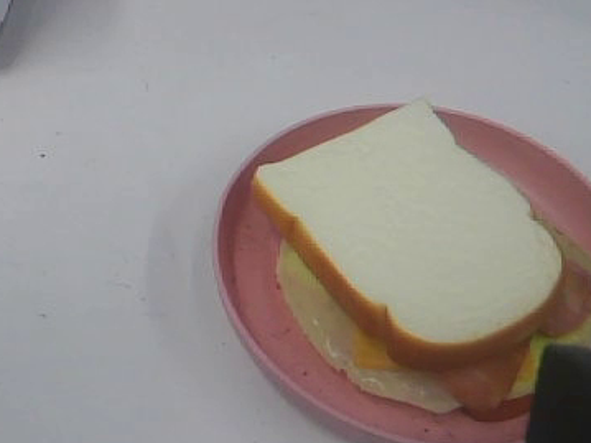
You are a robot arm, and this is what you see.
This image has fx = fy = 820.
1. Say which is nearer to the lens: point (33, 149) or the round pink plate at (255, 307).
round pink plate at (255, 307)
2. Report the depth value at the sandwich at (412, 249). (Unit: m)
0.382
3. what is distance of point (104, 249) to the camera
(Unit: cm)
44.0
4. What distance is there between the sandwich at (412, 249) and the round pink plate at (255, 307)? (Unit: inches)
3.4
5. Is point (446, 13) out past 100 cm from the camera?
no
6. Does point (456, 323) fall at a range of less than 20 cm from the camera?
no
